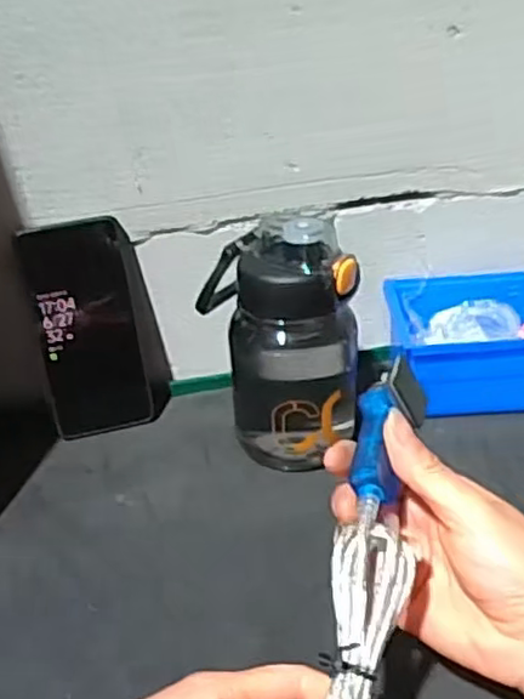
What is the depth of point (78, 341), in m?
0.563
